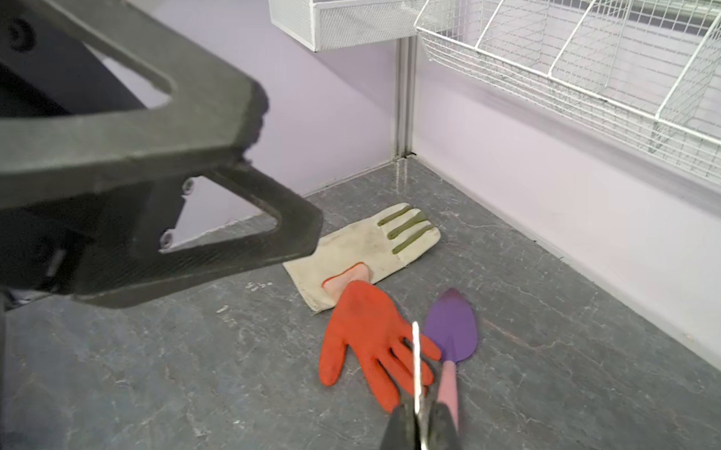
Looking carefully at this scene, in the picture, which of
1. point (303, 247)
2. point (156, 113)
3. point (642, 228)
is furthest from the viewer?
point (642, 228)

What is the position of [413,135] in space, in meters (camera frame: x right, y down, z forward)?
(0.131, -0.201, 0.891)

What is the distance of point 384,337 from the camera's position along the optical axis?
0.490 metres

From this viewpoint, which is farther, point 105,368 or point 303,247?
point 105,368

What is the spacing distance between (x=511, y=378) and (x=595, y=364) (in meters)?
0.117

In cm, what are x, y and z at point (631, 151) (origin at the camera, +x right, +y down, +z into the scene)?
(38.6, -9.8, 49.0)

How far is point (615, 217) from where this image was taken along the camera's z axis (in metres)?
0.538

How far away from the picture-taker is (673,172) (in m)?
0.454

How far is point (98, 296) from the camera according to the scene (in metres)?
0.137

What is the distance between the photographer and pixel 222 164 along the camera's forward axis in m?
0.076

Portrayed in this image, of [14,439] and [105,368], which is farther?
[105,368]

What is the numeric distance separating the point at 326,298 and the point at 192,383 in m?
0.182

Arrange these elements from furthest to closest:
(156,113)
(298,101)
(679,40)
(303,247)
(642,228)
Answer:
(298,101) > (642,228) > (679,40) > (303,247) > (156,113)

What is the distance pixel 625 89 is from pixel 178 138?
0.562 metres

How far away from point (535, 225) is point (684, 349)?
0.277 metres

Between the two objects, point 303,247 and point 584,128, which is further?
point 584,128

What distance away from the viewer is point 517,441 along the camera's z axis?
0.407m

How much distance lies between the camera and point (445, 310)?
52.7 centimetres

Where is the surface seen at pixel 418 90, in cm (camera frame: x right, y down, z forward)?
(13.4, -28.0, 82.8)

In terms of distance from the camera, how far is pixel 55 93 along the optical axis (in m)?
0.119

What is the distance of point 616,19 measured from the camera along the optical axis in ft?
1.407

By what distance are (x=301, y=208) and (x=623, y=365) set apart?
51.8 centimetres

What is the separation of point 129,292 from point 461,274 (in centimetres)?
51.7
